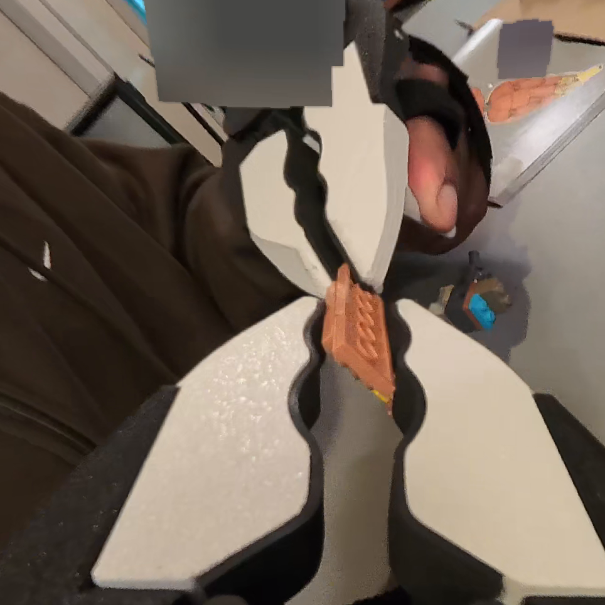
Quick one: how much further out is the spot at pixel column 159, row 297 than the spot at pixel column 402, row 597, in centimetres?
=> 20.3
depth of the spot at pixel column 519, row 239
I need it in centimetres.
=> 25.0
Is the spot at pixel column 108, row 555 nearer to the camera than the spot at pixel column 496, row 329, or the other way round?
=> spot at pixel column 108, row 555
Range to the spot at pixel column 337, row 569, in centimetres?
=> 19.2
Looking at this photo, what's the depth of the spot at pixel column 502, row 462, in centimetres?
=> 7.6
